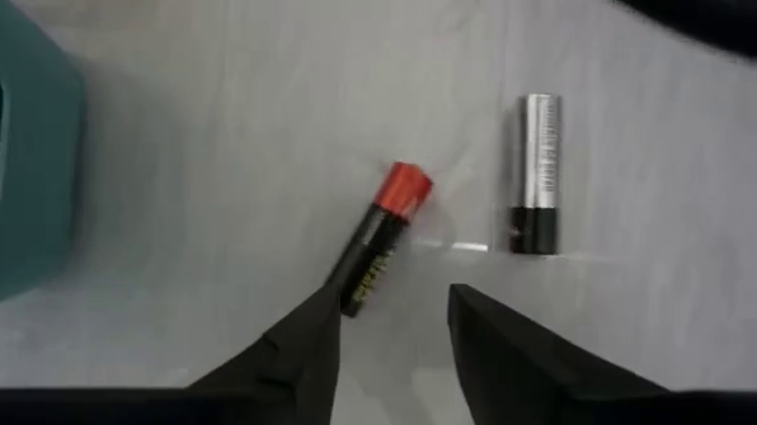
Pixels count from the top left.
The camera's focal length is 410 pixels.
Horizontally, the silver battery at column 535, row 174 falls on this side of the gripper in the photo: right
Horizontally in the image, the silver battery at column 535, row 174 is, relative to the red-capped battery at column 379, row 239, to the right.
Along the image's vertical axis, the red-capped battery at column 379, row 239 is displaced from the silver battery at column 535, row 174 in this direction: down.
